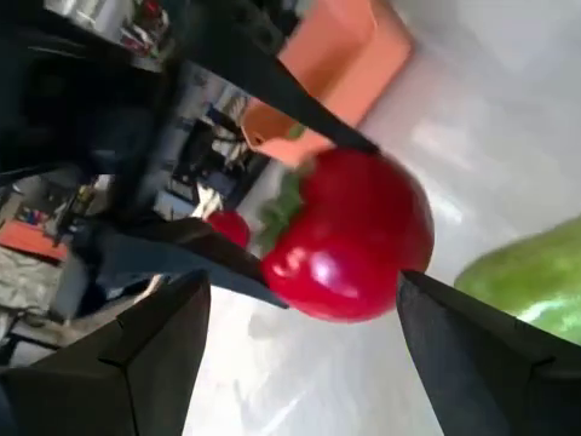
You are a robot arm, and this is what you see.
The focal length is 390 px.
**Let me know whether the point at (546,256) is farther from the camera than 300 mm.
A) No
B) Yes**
A

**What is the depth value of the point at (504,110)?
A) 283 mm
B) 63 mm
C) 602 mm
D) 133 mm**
A

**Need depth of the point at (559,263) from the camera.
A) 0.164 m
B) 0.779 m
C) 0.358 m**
A

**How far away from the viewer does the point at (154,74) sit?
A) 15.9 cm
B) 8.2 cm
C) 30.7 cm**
A

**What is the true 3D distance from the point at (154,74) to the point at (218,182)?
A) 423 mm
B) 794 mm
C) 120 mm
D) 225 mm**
A

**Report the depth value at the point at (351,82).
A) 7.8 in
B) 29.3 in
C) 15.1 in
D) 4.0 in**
C

